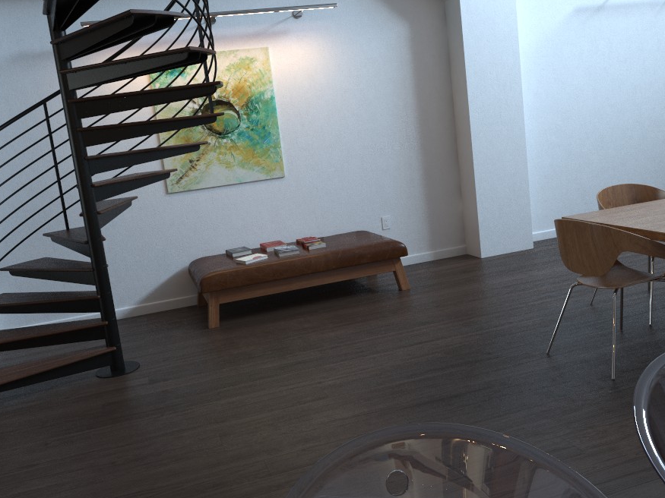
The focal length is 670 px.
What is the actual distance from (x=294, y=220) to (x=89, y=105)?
2531mm

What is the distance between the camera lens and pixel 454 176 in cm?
689

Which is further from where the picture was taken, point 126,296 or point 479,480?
point 126,296

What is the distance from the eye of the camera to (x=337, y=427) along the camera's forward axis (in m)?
3.42

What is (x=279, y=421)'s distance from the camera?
3557 mm

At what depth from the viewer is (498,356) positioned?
4.12m

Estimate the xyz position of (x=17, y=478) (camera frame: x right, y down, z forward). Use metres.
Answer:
(-1.53, 1.11, 3.26)

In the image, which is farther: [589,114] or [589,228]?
[589,114]

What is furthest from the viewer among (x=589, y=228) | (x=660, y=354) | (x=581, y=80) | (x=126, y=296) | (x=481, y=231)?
(x=581, y=80)

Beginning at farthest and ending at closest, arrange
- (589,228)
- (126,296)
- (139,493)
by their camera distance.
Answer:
(126,296) > (589,228) > (139,493)

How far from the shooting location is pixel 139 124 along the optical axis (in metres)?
4.49

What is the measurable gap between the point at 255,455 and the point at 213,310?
92.1 inches

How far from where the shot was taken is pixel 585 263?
3.71 metres

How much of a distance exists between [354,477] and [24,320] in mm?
5512

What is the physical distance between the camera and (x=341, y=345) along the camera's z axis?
183 inches

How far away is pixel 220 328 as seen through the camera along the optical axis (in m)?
5.40

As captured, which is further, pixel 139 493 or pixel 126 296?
pixel 126 296

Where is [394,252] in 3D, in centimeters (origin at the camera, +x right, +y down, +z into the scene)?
(53, 3, 580)

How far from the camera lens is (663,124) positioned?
758 centimetres

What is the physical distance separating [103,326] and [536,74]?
4994 mm

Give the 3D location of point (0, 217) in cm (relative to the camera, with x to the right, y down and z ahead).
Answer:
(-282, -27, 566)

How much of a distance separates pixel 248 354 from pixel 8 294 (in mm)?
1851

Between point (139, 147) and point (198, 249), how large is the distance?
3.47ft
